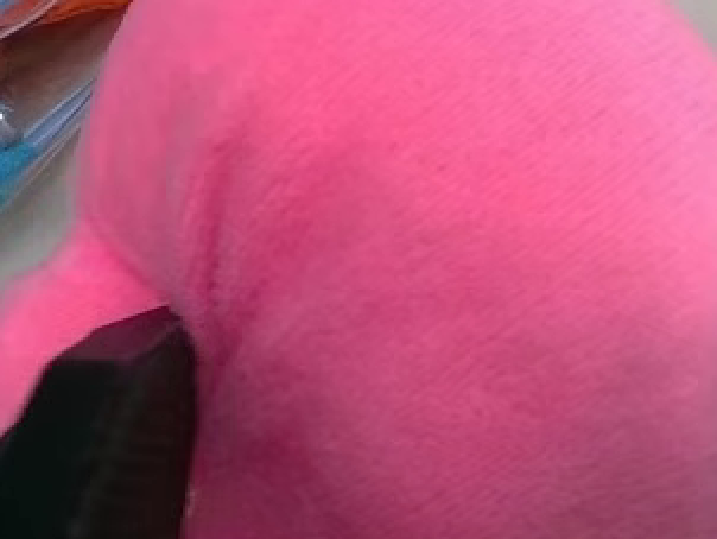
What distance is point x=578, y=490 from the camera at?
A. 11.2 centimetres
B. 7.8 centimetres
B
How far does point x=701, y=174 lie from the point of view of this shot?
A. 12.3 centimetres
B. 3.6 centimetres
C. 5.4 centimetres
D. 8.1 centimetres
D
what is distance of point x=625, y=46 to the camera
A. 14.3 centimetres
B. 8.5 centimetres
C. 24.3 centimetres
B
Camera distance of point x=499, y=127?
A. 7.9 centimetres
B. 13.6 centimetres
A
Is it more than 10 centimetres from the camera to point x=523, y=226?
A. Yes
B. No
B
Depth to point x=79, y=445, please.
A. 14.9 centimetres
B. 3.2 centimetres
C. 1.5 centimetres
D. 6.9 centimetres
D
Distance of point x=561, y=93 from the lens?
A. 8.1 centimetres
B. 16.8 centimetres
A
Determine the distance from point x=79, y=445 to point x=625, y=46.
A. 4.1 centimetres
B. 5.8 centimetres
B
